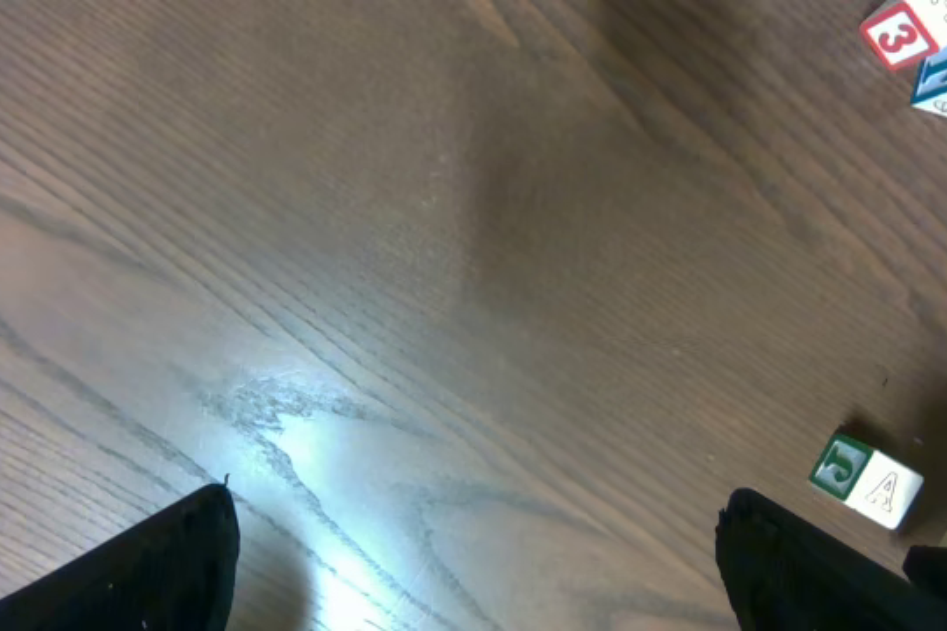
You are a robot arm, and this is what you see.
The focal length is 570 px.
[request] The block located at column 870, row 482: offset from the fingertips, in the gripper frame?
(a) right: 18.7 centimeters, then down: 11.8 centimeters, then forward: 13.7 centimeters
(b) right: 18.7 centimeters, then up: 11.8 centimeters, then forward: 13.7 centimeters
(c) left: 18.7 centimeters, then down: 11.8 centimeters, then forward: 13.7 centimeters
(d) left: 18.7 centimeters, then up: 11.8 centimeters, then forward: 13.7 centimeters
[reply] (a) right: 18.7 centimeters, then down: 11.8 centimeters, then forward: 13.7 centimeters
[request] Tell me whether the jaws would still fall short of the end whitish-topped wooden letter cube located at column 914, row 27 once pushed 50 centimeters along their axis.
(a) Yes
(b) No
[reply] (b) No
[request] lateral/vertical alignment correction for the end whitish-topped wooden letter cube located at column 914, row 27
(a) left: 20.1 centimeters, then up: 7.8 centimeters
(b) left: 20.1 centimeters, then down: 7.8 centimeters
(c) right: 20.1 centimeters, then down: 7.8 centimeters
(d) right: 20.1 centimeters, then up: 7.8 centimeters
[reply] (d) right: 20.1 centimeters, then up: 7.8 centimeters
